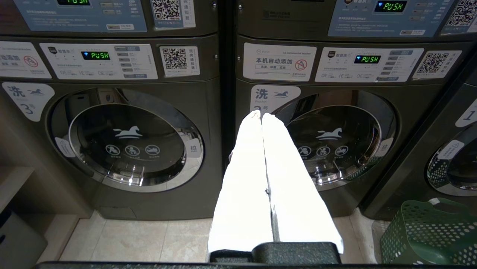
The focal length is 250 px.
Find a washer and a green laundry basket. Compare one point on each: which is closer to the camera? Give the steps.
Washer: pixel (125, 118), depth ≈ 82.4 cm
Green laundry basket: pixel (429, 236), depth ≈ 117.4 cm
Comparison: 82.4 < 117.4
Closer: washer
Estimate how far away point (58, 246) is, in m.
1.18
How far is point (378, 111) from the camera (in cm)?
81.1
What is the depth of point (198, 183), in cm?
108.0
